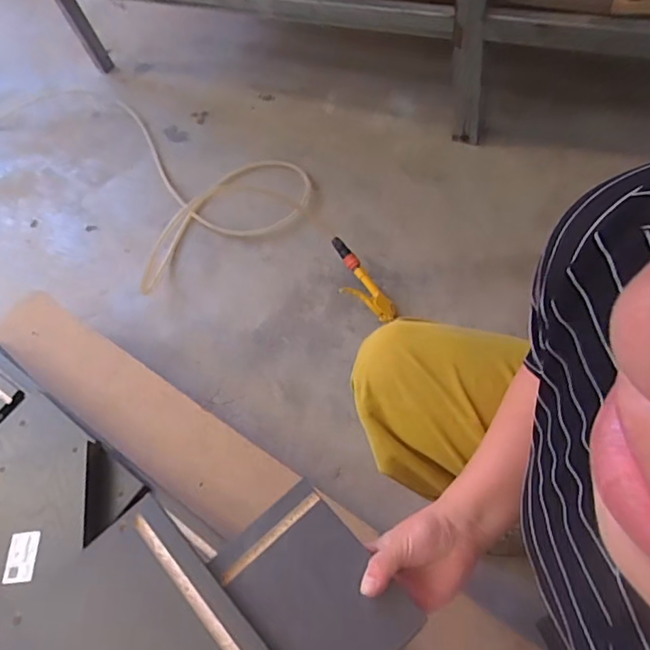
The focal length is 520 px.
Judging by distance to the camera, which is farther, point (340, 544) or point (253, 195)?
point (253, 195)

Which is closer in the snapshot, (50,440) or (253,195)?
(50,440)

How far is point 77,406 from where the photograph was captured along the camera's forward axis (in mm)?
945

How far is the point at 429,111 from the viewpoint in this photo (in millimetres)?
1321

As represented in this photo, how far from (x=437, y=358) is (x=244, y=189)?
814mm

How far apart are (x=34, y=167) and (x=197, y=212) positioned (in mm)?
575

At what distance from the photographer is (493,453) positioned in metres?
0.494

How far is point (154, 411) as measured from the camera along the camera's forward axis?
2.950ft

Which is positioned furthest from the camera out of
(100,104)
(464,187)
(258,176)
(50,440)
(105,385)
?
(100,104)

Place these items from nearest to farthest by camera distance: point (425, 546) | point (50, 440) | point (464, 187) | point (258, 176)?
point (425, 546) < point (50, 440) < point (464, 187) < point (258, 176)

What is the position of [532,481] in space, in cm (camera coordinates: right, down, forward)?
(13.7, 10.3, 34.4)

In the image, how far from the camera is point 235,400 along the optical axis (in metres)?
1.007

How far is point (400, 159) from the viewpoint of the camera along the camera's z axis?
125.8 cm

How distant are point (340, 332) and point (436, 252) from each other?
10.83 inches

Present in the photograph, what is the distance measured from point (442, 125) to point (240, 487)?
98.1 centimetres

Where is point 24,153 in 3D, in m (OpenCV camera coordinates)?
(-0.852, -0.487, 1.483)

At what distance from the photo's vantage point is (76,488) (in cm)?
72.2

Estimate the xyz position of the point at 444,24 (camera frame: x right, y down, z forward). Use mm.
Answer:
(236, -593, 1030)

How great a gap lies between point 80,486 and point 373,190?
86.3 cm

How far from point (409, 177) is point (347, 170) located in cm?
15.1

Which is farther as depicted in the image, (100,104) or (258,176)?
(100,104)

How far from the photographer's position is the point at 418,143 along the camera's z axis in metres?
1.279

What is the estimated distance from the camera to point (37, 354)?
1012 millimetres
